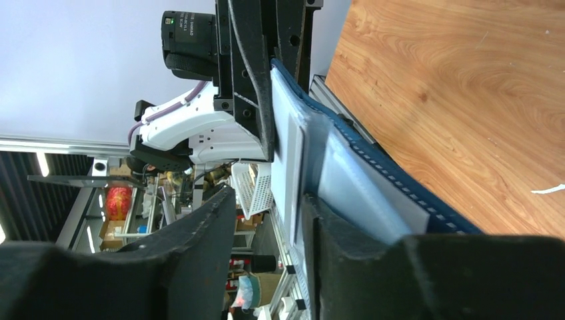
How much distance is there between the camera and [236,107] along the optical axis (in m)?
0.22

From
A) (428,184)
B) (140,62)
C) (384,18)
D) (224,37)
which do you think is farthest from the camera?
(140,62)

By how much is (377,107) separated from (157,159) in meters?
0.41

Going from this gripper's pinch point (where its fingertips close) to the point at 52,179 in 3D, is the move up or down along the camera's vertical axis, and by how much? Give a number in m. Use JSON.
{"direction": "down", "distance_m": 0.036}

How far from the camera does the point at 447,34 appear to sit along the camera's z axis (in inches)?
16.05

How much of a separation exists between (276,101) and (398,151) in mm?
384

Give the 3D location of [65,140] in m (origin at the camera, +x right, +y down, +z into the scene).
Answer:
(-0.596, -0.050, 0.788)

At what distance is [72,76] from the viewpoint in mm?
690

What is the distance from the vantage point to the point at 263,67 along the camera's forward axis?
181mm

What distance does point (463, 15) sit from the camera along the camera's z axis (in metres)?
0.39

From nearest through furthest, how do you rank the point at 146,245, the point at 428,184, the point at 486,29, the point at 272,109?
the point at 146,245, the point at 272,109, the point at 486,29, the point at 428,184

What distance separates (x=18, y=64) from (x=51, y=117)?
0.14 metres

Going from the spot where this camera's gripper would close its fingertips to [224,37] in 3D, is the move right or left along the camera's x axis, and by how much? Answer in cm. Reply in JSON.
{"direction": "left", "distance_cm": 3.4}

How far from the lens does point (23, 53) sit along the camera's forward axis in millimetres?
641

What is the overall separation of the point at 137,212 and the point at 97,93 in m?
3.90

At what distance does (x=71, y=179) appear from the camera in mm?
743

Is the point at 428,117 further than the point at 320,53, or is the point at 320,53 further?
the point at 320,53

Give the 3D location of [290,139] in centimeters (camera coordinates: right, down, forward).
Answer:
(0.5, -0.9, 13.5)

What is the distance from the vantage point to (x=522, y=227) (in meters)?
0.30

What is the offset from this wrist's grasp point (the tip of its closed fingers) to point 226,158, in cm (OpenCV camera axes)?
(-9.2, -1.8, 38.4)

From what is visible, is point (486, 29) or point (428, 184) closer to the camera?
point (486, 29)

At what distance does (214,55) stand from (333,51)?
583mm

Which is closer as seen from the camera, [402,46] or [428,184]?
[428,184]

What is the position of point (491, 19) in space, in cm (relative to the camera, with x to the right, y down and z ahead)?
(26.0, -17.0, 34.8)

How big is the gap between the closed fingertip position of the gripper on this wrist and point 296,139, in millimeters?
38

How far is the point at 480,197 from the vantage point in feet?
1.14

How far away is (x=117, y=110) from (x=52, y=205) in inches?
164.48
